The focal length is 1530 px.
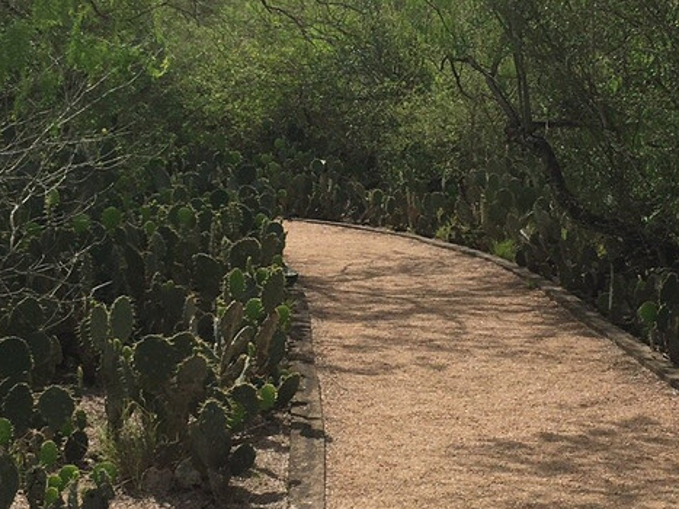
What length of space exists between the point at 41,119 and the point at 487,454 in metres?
4.72

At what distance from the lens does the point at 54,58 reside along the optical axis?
10.9 meters

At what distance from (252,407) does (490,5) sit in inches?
231

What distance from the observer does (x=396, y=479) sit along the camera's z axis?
745 centimetres

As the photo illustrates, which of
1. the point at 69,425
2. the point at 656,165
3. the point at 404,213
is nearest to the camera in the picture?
the point at 69,425

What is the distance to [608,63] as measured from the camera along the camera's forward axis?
11.3 m

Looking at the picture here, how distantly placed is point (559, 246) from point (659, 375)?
3.84 m

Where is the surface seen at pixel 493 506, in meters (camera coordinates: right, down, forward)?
(0.70, 1.14, 6.96)

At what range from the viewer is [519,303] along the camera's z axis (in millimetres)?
12582

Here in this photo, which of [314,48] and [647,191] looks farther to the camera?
[314,48]

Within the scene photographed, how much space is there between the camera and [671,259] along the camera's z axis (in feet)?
38.0

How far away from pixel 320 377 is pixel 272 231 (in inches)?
120

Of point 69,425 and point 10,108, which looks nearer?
point 69,425

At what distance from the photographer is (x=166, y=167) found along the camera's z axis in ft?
55.9

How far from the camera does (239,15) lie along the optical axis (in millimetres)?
21333

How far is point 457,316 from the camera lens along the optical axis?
1208 centimetres

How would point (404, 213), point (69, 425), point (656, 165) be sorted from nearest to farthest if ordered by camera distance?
point (69, 425) < point (656, 165) < point (404, 213)

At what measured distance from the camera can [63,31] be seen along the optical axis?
1228 cm

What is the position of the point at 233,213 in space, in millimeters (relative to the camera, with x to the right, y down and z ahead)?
(-879, -348, 12950)

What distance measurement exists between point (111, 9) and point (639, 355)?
7050 mm

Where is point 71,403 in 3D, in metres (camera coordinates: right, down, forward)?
(-1.16, 0.65, 6.84)

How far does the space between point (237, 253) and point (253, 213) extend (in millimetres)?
2514

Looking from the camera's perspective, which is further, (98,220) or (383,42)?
(383,42)
